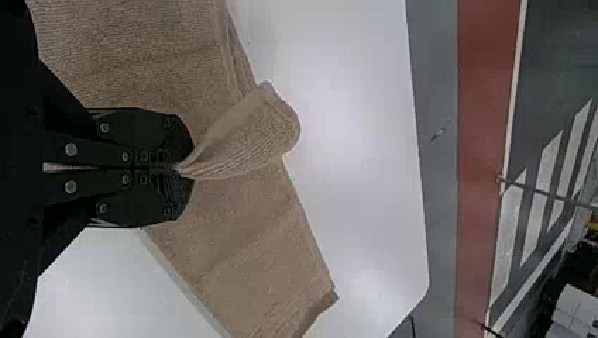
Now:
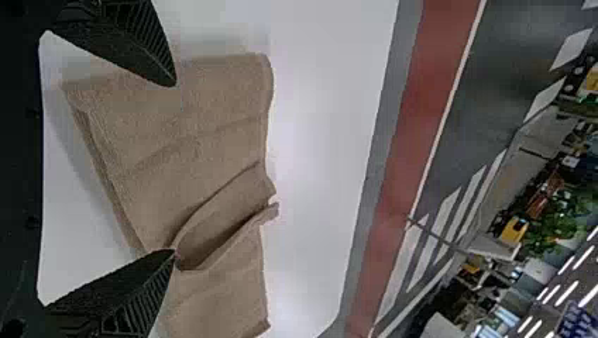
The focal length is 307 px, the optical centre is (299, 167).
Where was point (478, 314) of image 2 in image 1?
out of view
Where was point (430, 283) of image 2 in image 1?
[550, 252]
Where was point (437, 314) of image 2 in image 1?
[570, 287]
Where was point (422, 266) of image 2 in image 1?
[533, 233]
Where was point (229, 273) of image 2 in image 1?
[262, 231]
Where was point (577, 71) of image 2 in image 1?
out of view
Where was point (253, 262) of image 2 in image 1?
[290, 215]
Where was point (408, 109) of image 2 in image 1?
[468, 53]
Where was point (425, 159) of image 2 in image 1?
[505, 108]
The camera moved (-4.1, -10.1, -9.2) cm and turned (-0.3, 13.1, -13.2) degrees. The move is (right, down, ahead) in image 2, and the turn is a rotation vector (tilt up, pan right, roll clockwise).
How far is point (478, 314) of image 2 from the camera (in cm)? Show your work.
In image 1: out of view, so can't triangulate
Depth by eye ≈ 754.7 cm
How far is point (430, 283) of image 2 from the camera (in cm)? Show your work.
In image 1: (550, 252)
Lens distortion: small
Corrected for the turn = (550, 252) rotated by (0.3, -13.1, 13.2) degrees = (429, 280)
Shift in y = 280 − 283 = -3 px, too small to triangulate
Depth by eye ≈ 638.1 cm
